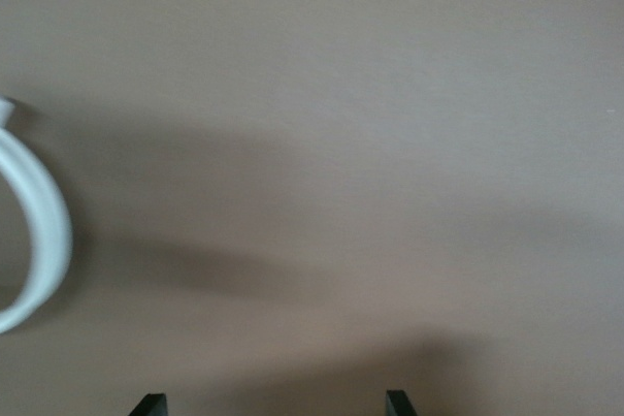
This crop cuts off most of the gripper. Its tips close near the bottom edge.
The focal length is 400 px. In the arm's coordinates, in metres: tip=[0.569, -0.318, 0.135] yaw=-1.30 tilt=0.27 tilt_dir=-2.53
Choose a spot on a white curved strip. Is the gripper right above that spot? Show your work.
White curved strip: pixel (37, 193)
Going straight down, the gripper lands at: (271, 271)
Offset right in the picture ≈ -0.149 m
Offset up in the picture ≈ 0.066 m
Picture right, in the arm's axes = (cos(yaw), sin(yaw)) = (cos(-1.30), sin(-1.30)) = (0.267, -0.964)
Picture up, in the arm's axes = (-sin(yaw), cos(yaw)) = (0.964, 0.267)
Move = offset right * picture right + offset up * picture up = -0.149 * (0.267, -0.964) + 0.066 * (0.964, 0.267) = (0.024, 0.161) m
New position = tip + move = (0.569, -0.318) + (0.024, 0.161) = (0.593, -0.157) m
Length of the move = sqrt(0.024^2 + 0.161^2) = 0.163 m
Lined up (within 0.02 m)? 0.163 >= 0.02, so no
